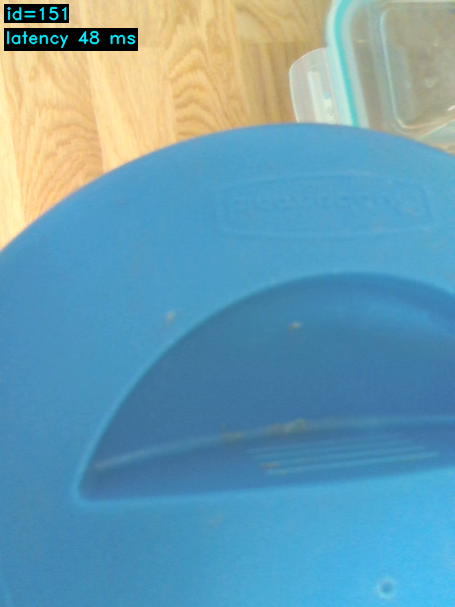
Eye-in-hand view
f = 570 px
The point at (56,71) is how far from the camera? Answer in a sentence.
The camera is separated from the point at (56,71) by 35.6 cm.

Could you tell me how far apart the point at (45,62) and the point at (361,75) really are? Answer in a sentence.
The segment joining the point at (45,62) and the point at (361,75) has a length of 19.1 cm.

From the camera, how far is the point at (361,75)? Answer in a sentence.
Looking through the camera, the point at (361,75) is about 34.0 cm away.

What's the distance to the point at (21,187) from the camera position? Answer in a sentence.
From where the picture was taken, the point at (21,187) is about 35.0 cm away.

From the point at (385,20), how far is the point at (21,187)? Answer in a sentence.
The point at (385,20) and the point at (21,187) are 24.3 cm apart.

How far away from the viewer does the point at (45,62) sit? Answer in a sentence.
Along the camera's viewing axis, the point at (45,62) is 35.5 cm out.

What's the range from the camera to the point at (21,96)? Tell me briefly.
The point at (21,96) sits 35.1 cm from the camera.

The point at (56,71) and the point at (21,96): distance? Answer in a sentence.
The vector from the point at (56,71) to the point at (21,96) has a length of 2.6 cm.

